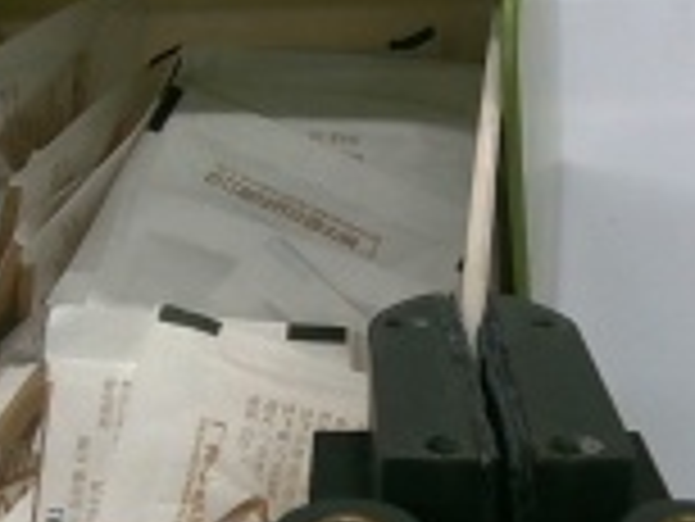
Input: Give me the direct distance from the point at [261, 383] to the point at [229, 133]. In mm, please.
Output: ~52mm
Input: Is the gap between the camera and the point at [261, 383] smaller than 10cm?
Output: No
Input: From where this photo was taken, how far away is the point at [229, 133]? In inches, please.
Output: ~7.6in
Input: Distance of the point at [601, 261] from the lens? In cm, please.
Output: ~26.4cm
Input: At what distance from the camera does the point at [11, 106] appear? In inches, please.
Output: ~7.6in
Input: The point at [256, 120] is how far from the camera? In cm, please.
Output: ~19.4cm
